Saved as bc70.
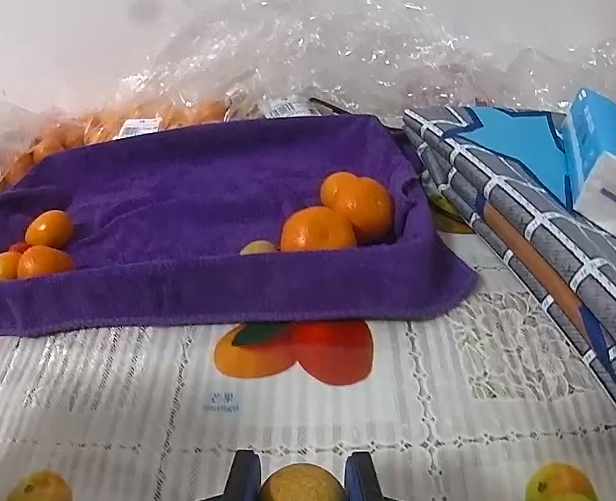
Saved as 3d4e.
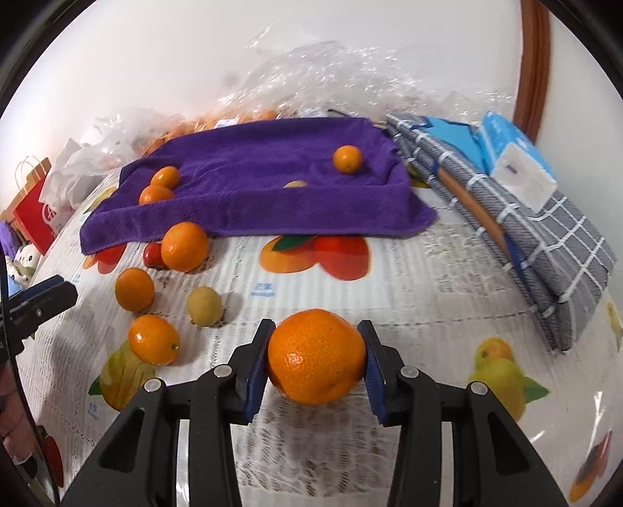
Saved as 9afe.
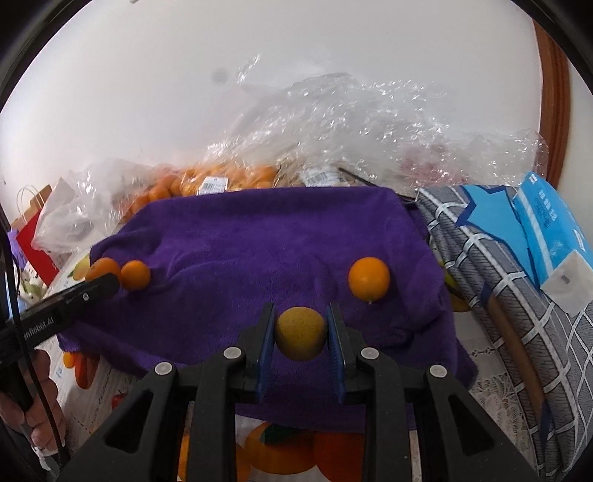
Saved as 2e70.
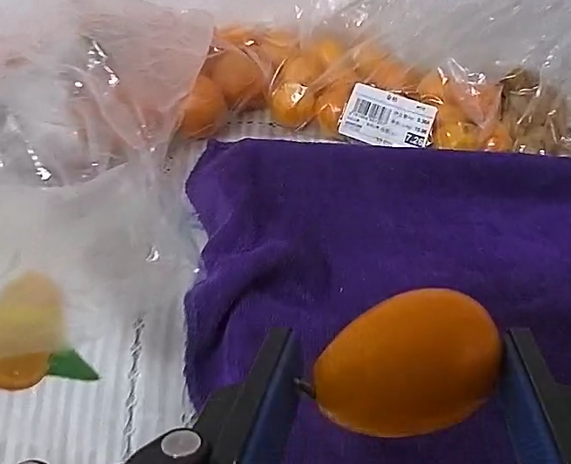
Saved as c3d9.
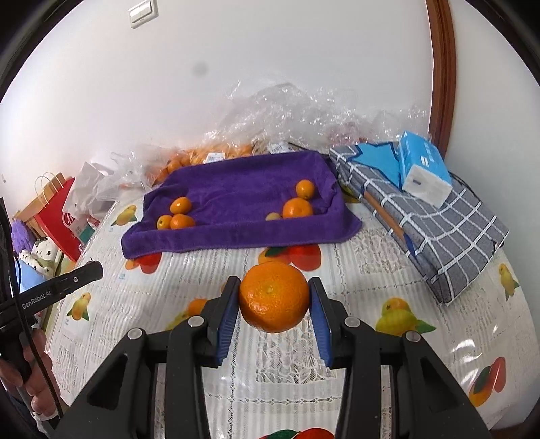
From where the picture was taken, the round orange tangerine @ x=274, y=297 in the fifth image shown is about 4in away.
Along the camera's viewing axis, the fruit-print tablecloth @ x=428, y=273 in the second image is 6in out.
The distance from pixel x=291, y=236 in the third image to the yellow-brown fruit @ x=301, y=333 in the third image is 6in.
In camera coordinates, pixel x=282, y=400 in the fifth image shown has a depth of 6in.
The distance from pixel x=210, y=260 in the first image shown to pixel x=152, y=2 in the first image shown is 16in.
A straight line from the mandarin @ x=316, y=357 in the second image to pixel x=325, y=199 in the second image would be 5in long.
